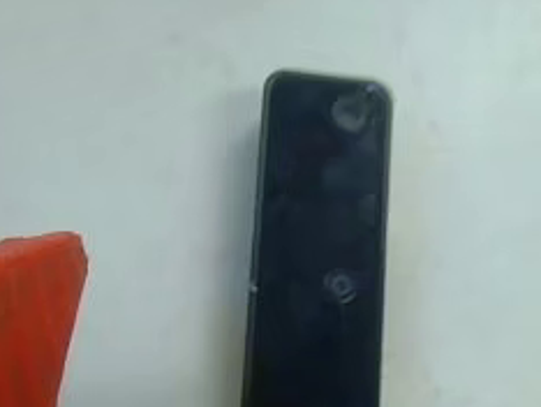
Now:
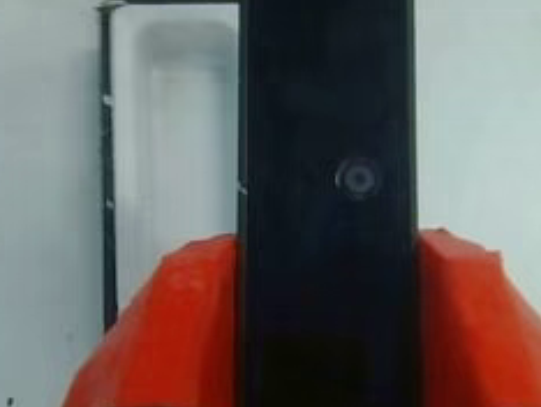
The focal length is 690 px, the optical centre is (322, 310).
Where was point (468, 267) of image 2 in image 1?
moved
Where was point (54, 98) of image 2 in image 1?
out of view
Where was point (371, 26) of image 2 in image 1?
moved
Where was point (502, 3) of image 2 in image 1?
out of view
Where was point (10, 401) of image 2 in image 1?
out of view
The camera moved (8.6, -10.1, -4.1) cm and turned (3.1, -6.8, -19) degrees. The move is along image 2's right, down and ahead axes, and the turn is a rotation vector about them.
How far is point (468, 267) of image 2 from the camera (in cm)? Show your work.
Same point in image 1: it moved, so can't triangulate
Depth by eye ~ 10.0 cm
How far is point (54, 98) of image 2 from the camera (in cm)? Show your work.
Same point in image 1: out of view, so can't triangulate
Depth by eye ~ 21.7 cm
